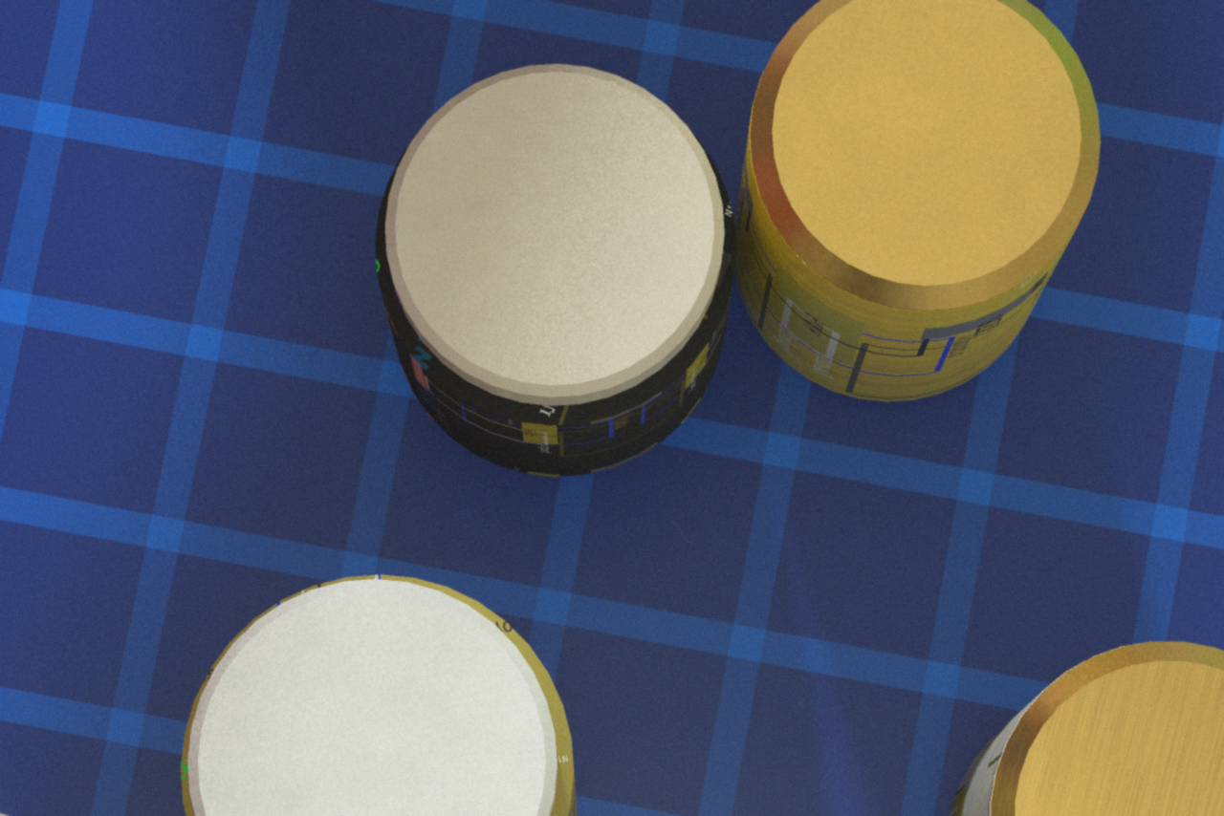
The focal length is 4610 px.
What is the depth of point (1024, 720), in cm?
85.1
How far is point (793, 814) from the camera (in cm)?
96.7
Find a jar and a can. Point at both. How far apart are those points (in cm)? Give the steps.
Jar: pixel (557, 268), depth ~ 88.3 cm
Can: pixel (910, 188), depth ~ 86.3 cm
Gap in the image plane ~ 6.8 cm
Depth gap = 88.3 - 86.3 = 2.0 cm
Distance = sqrt(gap in the image plane**2 + depth gap**2) = sqrt(6.8**2 + 2.0**2) = 7.1 cm
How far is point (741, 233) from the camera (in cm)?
93.4
